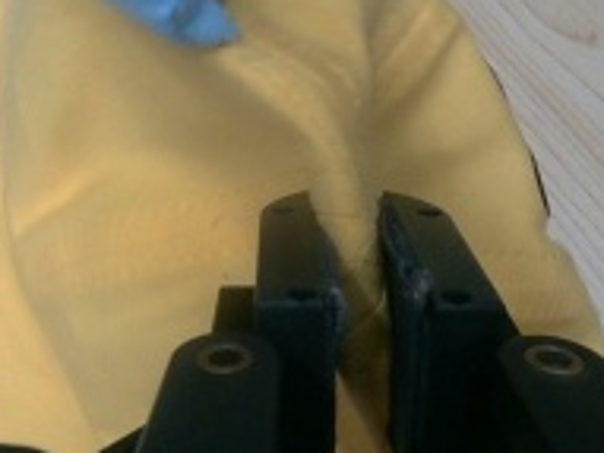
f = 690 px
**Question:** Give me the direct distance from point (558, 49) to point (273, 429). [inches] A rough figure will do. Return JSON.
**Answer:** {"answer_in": 9}

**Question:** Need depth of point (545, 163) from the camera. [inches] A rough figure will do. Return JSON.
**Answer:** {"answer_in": 10}

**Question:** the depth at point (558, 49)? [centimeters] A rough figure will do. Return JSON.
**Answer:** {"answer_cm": 26}

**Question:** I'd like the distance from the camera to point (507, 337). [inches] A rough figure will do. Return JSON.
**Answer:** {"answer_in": 3}

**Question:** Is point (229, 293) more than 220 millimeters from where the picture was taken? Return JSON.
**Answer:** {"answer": false}

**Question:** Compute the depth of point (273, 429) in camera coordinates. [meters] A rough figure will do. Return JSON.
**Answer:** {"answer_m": 0.06}

